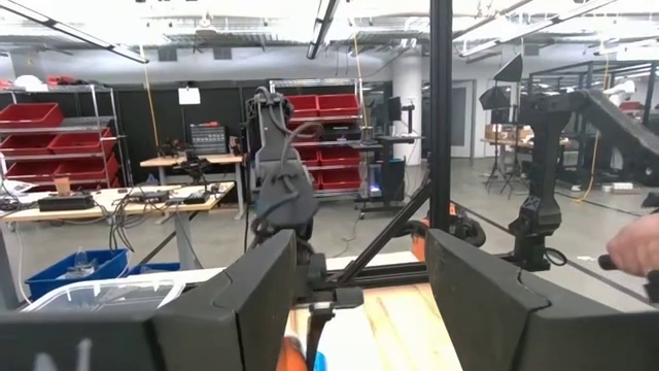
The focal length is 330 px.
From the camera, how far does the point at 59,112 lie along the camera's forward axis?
160.87 inches

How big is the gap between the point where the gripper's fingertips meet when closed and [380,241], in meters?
0.65

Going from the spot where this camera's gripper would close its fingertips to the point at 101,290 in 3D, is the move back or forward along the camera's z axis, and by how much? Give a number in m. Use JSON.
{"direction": "forward", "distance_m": 0.391}

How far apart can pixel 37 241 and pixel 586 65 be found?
716.9 cm

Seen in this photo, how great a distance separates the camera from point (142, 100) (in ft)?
14.57

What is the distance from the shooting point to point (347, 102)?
4260 millimetres

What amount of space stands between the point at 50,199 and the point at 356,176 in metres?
3.08

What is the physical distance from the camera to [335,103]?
4.26 m

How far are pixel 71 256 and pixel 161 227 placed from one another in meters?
1.20

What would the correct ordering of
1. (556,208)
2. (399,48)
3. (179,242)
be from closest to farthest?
(556,208), (179,242), (399,48)

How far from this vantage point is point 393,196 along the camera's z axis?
4.20 metres

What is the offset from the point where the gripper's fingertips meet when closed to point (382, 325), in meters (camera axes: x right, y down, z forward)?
(0.083, 0.234, 0.506)

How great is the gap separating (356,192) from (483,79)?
2.81 m

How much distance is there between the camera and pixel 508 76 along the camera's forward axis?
4.69 meters

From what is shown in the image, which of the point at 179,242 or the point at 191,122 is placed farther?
the point at 191,122

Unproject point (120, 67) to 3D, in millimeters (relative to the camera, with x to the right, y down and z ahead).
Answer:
(-2959, -1694, 4626)

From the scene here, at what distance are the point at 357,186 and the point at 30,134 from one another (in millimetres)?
4041

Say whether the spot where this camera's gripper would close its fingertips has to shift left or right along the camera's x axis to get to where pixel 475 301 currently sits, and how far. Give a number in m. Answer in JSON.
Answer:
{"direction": "right", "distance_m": 0.023}

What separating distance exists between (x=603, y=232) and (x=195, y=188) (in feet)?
12.66

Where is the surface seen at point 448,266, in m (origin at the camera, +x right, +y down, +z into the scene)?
(0.031, 0.021, 0.088)

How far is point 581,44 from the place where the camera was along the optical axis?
15.670ft

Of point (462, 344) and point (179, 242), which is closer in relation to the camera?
point (462, 344)

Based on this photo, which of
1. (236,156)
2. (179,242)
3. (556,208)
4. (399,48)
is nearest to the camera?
(556,208)

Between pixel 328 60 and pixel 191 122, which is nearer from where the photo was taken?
pixel 191 122

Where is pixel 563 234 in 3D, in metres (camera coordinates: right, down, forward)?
(2.347, 0.466, 3.349)

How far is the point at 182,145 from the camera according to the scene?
4476 mm

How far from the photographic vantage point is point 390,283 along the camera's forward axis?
75.9 centimetres
